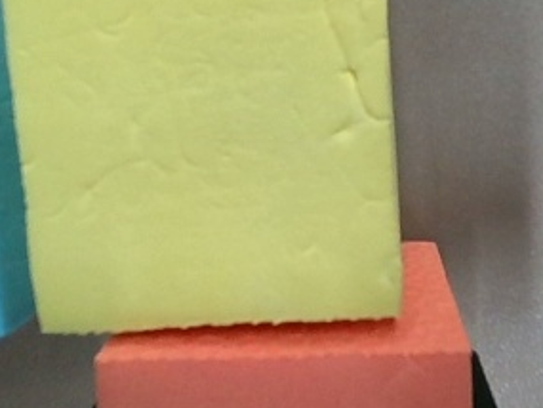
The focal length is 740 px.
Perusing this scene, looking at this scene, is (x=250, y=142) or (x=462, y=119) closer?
(x=250, y=142)

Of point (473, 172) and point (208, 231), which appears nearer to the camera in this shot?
point (208, 231)

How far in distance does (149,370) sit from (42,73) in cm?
4.8

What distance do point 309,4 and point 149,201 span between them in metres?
0.039

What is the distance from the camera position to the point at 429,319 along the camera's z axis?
124 mm

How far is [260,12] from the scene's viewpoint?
0.108 metres

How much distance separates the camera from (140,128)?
0.114 metres

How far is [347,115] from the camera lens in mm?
109

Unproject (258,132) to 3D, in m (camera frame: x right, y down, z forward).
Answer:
(-0.002, -0.011, 0.112)

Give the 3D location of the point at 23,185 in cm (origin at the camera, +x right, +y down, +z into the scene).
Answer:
(-3.8, -0.3, 11.9)

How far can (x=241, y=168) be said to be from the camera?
0.371 ft

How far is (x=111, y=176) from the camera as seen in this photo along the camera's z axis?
0.116 m

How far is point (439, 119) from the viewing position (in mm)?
165

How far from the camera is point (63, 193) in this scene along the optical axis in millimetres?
118

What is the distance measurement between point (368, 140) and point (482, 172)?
0.065 meters

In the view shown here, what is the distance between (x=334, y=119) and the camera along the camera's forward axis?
0.110 m

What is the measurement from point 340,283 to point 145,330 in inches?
1.29

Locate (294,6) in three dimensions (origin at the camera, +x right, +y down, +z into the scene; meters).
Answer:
(0.003, -0.029, 0.107)

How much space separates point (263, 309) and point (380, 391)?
2.2 centimetres

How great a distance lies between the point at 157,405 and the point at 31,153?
0.043 metres
